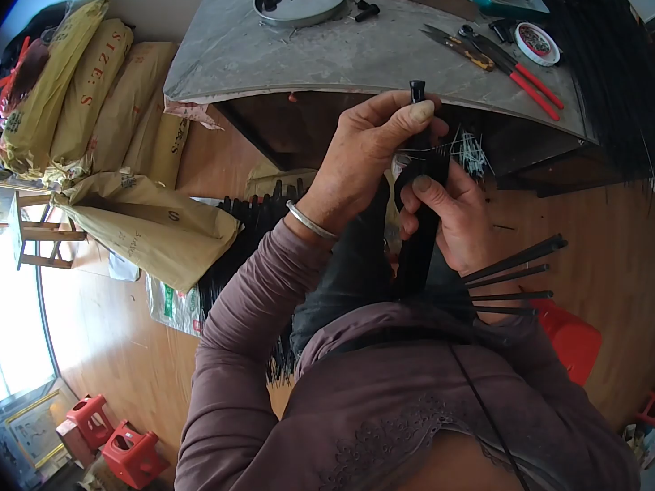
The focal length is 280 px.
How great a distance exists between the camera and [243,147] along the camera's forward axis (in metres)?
1.15

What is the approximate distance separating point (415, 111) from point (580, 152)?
62.8 cm

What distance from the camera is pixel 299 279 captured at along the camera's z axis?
0.825 feet

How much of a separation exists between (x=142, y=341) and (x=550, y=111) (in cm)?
189.7

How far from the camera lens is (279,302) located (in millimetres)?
255

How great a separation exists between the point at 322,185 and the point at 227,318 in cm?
16.1

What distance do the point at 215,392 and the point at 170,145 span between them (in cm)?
121.6

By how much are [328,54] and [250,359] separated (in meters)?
0.38

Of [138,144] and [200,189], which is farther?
[200,189]

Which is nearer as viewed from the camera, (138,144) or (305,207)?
(305,207)

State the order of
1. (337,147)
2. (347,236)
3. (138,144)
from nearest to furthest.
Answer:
1. (337,147)
2. (347,236)
3. (138,144)

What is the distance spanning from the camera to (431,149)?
22.6 centimetres

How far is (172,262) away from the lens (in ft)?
2.90

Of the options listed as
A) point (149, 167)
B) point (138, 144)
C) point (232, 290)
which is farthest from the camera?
point (149, 167)

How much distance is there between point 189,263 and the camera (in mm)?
902

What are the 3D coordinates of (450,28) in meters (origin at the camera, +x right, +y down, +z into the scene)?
(0.170, -0.330, 0.288)

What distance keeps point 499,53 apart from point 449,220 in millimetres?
301

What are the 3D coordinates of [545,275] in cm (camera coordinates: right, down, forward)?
(105.6, 15.2, 103.4)

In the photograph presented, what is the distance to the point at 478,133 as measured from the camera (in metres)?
1.01

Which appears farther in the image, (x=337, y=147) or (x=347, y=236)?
(x=347, y=236)

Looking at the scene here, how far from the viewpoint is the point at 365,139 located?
20.5cm

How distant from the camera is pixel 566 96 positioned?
10.75 inches

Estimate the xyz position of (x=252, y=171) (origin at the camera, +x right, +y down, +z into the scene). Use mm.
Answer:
(-325, -308, 1110)
